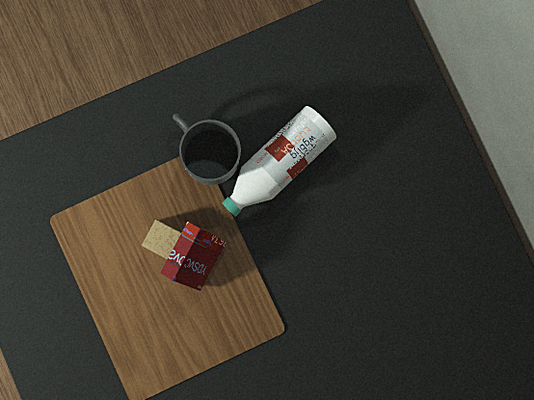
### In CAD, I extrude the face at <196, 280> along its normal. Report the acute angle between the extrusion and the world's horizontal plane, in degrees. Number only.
34

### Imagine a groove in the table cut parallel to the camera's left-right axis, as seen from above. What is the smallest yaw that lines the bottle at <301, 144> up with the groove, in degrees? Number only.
44

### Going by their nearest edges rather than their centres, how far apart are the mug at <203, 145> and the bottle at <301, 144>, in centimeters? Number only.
0.6

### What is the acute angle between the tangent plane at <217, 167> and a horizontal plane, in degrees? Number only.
0

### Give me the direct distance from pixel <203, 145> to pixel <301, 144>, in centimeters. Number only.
16.1

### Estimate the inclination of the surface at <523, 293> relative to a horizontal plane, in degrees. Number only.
0

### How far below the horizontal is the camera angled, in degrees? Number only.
86

